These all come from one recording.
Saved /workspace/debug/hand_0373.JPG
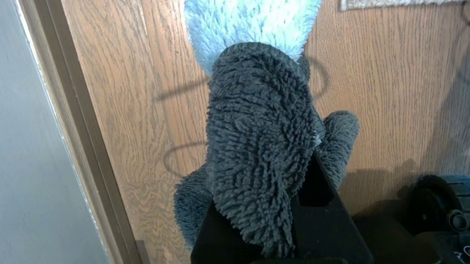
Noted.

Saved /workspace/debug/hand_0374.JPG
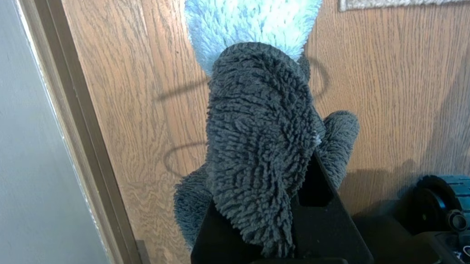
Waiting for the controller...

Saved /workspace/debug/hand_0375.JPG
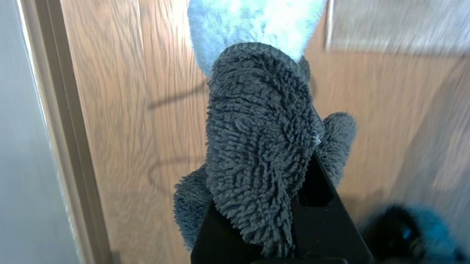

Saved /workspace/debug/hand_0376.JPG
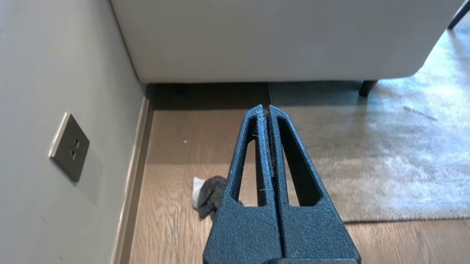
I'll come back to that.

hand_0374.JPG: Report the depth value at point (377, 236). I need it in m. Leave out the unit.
0.477
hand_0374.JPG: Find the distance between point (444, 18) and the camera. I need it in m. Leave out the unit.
0.425
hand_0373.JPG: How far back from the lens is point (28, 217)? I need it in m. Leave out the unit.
0.372
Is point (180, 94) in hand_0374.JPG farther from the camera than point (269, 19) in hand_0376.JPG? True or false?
false
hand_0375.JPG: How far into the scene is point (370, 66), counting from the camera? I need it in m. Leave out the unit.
0.476
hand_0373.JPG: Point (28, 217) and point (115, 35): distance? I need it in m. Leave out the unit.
0.276
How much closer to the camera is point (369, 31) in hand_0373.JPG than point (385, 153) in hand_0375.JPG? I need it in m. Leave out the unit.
0.099
